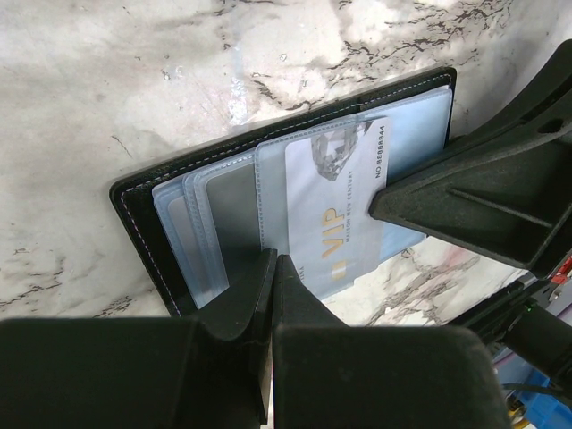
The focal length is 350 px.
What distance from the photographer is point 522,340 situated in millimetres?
393

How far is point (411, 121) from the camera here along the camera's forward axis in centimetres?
16.3

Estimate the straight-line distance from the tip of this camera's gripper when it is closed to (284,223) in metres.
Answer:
0.018

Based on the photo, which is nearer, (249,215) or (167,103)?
(167,103)

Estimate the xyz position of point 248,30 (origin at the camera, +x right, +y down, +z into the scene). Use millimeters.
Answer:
(-13, -61, 113)

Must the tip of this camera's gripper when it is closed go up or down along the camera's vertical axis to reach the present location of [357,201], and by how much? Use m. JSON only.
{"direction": "up", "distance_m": 0.027}

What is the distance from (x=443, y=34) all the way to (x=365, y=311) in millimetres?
170

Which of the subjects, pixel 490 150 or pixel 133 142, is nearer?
pixel 133 142

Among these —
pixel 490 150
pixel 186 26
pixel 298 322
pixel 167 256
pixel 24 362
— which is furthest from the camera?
pixel 490 150

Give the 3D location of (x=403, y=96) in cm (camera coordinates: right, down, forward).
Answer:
(5.2, -5.5, 15.7)

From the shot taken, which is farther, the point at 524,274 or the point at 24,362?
the point at 524,274

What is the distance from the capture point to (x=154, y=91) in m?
0.107

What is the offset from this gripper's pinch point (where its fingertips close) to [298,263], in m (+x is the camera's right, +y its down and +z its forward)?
(0.011, 0.003, 0.019)

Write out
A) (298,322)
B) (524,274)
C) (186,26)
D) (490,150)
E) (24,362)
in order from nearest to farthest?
(24,362), (298,322), (186,26), (490,150), (524,274)

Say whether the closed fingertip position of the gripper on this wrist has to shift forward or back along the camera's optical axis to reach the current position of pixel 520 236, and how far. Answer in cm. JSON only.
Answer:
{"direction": "forward", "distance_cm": 2.0}

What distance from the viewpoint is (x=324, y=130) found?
0.141 meters

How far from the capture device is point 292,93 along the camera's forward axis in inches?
5.18

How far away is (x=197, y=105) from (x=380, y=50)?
0.261ft

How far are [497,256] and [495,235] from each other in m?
0.012

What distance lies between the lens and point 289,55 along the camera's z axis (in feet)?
0.405

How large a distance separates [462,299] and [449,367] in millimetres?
337

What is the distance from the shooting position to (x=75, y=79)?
95 mm

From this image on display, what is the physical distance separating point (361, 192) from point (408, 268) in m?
0.103

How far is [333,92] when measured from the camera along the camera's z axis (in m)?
0.141

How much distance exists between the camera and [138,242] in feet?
0.409

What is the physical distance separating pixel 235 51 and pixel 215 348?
10.0 cm

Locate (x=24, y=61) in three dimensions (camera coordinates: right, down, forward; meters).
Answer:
(-0.067, -0.040, 0.088)
